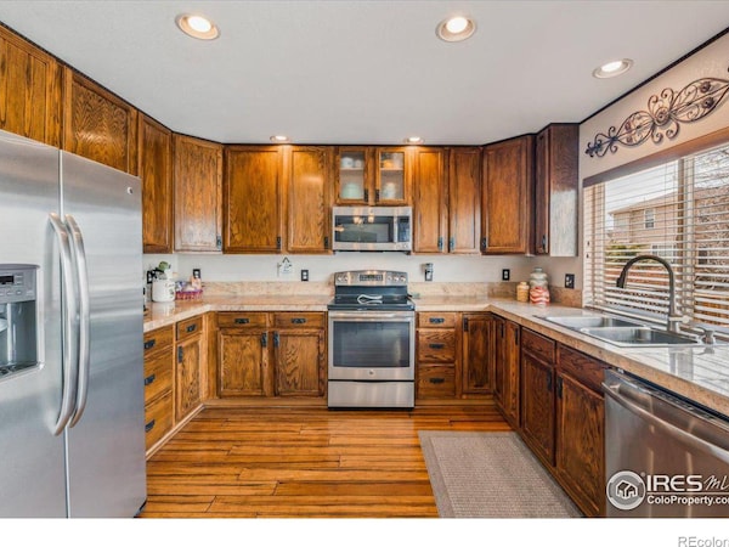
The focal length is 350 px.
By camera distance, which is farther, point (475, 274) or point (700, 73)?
point (475, 274)

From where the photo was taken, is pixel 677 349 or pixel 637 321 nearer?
pixel 677 349

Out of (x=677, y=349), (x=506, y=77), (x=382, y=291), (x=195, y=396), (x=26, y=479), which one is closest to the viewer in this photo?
(x=26, y=479)

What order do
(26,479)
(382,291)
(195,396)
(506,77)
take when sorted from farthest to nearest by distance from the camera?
(382,291) → (195,396) → (506,77) → (26,479)

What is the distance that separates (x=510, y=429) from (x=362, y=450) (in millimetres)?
1163

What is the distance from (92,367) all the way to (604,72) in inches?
116

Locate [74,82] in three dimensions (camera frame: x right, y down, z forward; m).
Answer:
(-1.60, -1.06, 1.94)

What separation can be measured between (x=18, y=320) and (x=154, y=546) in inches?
43.3

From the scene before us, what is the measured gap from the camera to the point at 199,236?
3.09 m

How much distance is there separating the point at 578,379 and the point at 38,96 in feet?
9.93

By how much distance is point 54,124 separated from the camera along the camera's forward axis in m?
1.80

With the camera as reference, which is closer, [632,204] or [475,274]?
[632,204]

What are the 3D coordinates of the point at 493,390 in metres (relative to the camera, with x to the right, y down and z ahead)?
(1.12, 1.01, 3.01)

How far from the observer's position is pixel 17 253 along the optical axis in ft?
3.71

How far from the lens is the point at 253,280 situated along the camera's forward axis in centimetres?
359

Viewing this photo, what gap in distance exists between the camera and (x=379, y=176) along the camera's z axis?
129 inches

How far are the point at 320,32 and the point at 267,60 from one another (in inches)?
15.0

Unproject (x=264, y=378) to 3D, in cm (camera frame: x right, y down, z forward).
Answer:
(-86, 90, 300)

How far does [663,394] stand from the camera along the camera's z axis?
1.24 meters

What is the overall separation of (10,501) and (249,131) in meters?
2.65

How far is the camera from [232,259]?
358 cm

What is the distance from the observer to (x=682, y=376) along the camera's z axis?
3.86ft

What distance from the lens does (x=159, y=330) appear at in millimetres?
2315
